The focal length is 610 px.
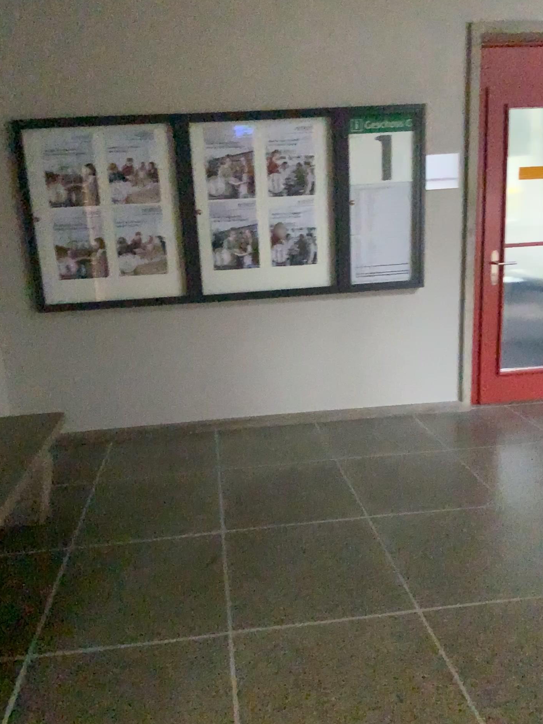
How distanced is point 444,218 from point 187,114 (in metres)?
1.75

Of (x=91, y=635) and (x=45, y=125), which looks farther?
(x=45, y=125)

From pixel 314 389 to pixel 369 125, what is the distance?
1.72 meters

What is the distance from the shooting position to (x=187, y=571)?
250cm

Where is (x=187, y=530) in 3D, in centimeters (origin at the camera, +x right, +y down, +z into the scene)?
(-38, 77, 281)

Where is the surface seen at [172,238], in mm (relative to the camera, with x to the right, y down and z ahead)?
(-614, -765, 3810)

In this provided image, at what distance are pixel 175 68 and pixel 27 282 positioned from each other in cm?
157

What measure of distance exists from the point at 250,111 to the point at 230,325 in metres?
1.33

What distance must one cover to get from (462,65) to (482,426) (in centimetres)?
226

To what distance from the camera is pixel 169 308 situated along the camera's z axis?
12.9 ft

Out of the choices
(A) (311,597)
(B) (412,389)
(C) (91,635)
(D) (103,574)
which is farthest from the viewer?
(B) (412,389)

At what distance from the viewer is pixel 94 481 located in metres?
3.35

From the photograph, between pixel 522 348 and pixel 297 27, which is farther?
pixel 522 348

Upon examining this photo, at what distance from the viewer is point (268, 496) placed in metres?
3.12

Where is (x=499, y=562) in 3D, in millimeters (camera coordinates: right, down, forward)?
(907, 798, 2454)

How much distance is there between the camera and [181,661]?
6.59ft

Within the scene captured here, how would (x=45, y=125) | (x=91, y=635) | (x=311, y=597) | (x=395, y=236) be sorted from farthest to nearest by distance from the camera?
(x=395, y=236), (x=45, y=125), (x=311, y=597), (x=91, y=635)

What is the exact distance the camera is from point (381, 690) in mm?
1849

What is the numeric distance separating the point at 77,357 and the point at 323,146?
2050mm

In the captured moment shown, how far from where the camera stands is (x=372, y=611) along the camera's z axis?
7.20ft

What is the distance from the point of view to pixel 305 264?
397cm

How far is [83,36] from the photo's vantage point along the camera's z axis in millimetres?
3512

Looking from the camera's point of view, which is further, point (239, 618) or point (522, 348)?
point (522, 348)
